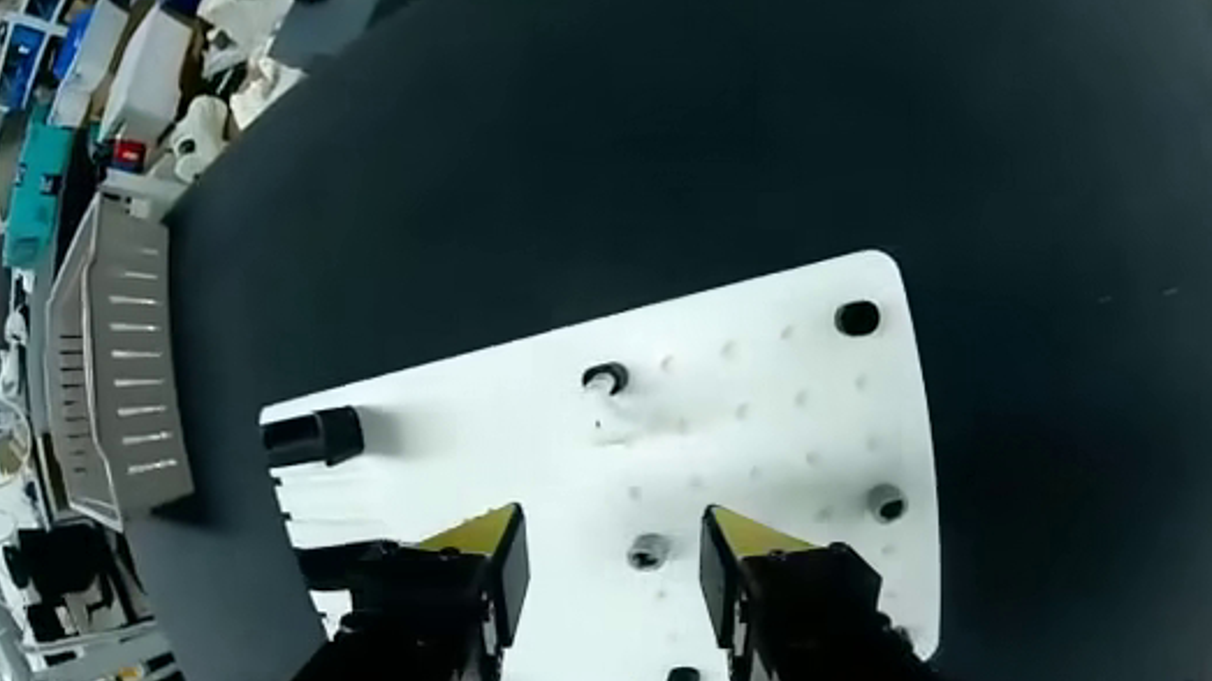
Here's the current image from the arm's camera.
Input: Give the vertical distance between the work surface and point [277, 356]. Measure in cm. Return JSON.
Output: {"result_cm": 0.0}
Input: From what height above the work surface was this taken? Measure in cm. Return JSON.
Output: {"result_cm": 16.1}
